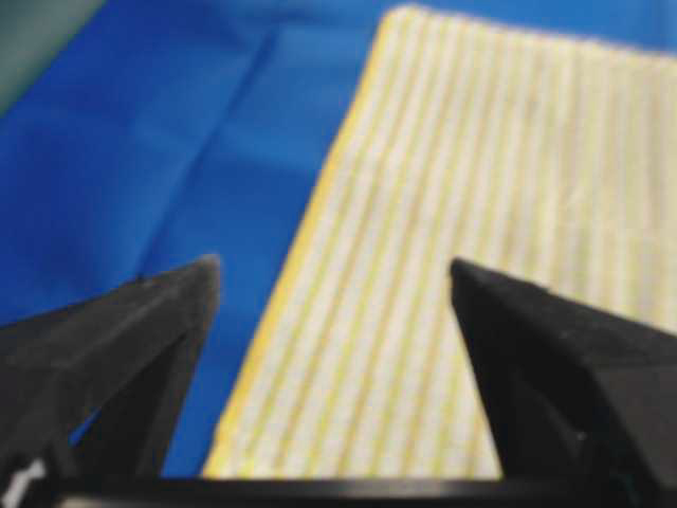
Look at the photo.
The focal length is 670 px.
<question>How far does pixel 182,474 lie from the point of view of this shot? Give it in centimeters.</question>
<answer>29.5</answer>
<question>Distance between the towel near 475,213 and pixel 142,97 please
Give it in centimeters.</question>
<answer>22.1</answer>
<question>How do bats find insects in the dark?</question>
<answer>Many bats make high-pitched calls and listen for the echoes that bounce off insects.</answer>
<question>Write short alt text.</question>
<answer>Gripper above a yellow-striped cloth</answer>
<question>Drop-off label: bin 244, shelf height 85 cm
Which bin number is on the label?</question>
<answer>Bin 244</answer>
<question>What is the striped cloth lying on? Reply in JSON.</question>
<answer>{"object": "striped cloth", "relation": "on", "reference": "blue fabric-like surface"}</answer>
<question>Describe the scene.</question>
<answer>A pale cloth with yellow stripes and a yellow edge lies on a blue fabric-like surface. Two dark gripper fingers reach in from the bottom left and bottom right. The view is somewhat blurry, and a grey-green area shows in the top left corner.</answer>
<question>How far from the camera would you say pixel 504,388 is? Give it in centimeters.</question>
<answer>13.5</answer>
